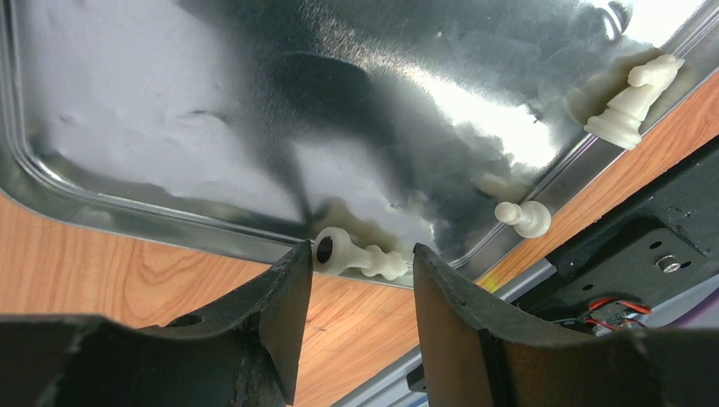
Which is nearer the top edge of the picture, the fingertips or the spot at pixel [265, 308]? the fingertips
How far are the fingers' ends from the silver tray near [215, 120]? ~7 cm
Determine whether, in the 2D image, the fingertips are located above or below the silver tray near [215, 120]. below
